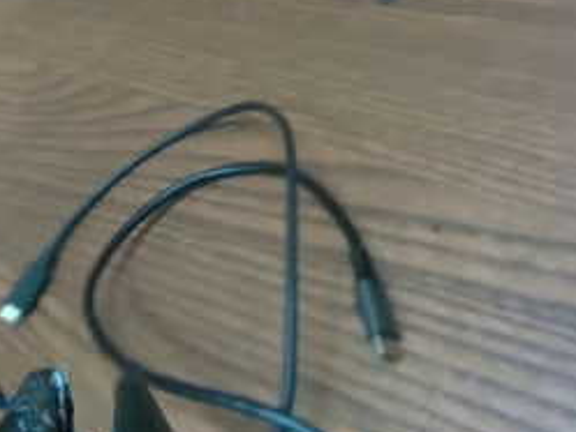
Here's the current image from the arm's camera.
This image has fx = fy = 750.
Prompt: what is distance between the spot at (x=500, y=310) and the spot at (x=454, y=403)
A. 0.034 meters
B. 0.017 meters
Response: A. 0.034 meters

Prompt: Which object has the greater depth, the spot at (x=218, y=255) or the spot at (x=500, y=310)?
A. the spot at (x=218, y=255)
B. the spot at (x=500, y=310)
Response: A. the spot at (x=218, y=255)

Prompt: How far is the spot at (x=232, y=292) to the spot at (x=318, y=47)?
A. 0.134 meters
B. 0.236 meters
Response: A. 0.134 meters

Prompt: Let me know the depth of the spot at (x=519, y=301).
A. 0.180 meters
B. 0.392 meters
C. 0.266 meters
D. 0.122 meters
Response: C. 0.266 meters

Prompt: I need to know if the spot at (x=426, y=61) is closer than 0.47 meters to the camera.
A. No
B. Yes
Response: B. Yes

Prompt: How far does the spot at (x=232, y=292) lie from the point of view of this shot?
A. 0.096 meters
B. 0.172 meters
C. 0.054 meters
D. 0.308 meters
Response: D. 0.308 meters

Prompt: Which has the larger distance to the camera, the spot at (x=318, y=47) or the spot at (x=454, y=403)?
A. the spot at (x=454, y=403)
B. the spot at (x=318, y=47)
Response: B. the spot at (x=318, y=47)

Prompt: Could you tell me how far apart the spot at (x=519, y=301) and the spot at (x=426, y=61) really are?
A. 0.052 meters
B. 0.120 meters
C. 0.079 meters
D. 0.034 meters
Response: B. 0.120 meters

